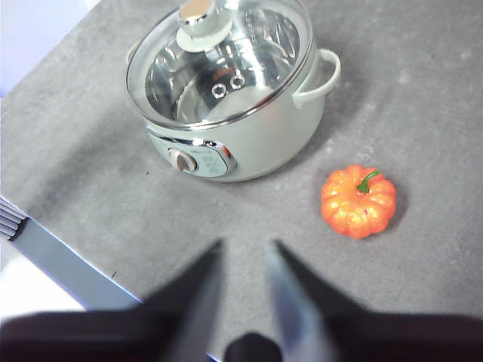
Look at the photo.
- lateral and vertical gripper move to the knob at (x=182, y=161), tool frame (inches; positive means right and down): [-3, 2]
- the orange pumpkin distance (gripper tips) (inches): 10
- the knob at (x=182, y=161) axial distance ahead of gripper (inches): 11
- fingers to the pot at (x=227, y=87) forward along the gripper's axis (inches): 17
